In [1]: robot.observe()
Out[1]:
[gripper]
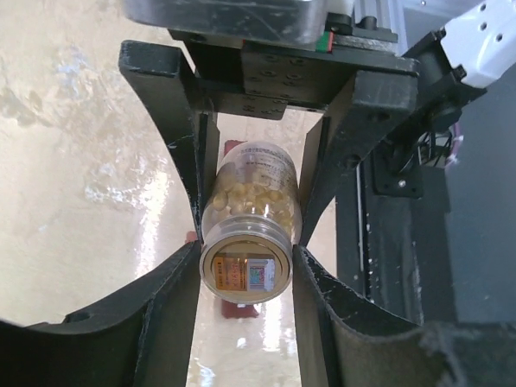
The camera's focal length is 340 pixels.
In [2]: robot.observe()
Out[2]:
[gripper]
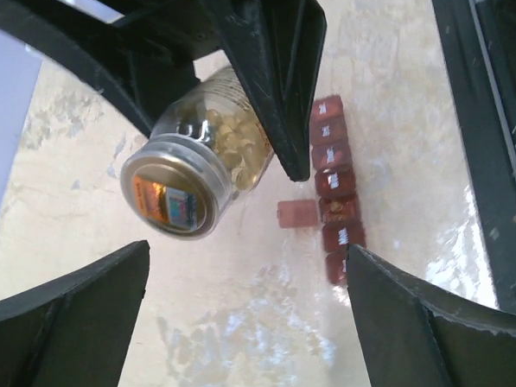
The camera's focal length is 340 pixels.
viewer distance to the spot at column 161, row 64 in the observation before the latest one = 0.111 m
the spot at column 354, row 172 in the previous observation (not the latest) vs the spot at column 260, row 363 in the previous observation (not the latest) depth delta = 0.107 m
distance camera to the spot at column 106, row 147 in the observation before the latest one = 0.391 m
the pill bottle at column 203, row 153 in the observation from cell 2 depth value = 0.116 m
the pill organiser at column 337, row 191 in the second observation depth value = 0.328 m
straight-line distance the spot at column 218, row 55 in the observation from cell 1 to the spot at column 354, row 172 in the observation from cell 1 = 0.346 m
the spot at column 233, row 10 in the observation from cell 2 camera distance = 0.111 m
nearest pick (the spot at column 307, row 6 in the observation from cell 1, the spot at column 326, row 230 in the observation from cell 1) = the spot at column 307, row 6 in the observation from cell 1
